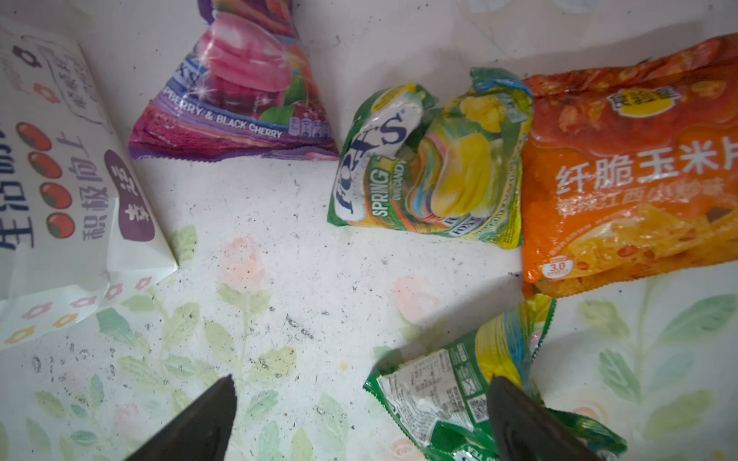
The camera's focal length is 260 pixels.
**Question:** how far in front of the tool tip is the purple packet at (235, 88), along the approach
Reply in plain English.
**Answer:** The approach-axis offset between the TCP and the purple packet at (235, 88) is 11.0 cm.

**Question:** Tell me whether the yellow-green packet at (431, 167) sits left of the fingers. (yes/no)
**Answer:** No.

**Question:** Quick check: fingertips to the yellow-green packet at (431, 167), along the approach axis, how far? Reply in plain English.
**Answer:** In the gripper's forward direction, the gap from the tips to the yellow-green packet at (431, 167) measures 7.2 cm.

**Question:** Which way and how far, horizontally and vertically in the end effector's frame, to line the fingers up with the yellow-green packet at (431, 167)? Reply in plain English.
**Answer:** The alignment correction needed for the yellow-green packet at (431, 167) in the tool frame is 3.7 cm to the right and 6.1 cm up.

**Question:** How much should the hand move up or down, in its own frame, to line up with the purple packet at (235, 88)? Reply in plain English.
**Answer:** The up/down offset of the purple packet at (235, 88) from the tool axis, in the end effector's frame, is 9.6 cm up.

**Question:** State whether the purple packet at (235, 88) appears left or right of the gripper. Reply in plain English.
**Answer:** Relative to the gripper, the purple packet at (235, 88) is on the left.

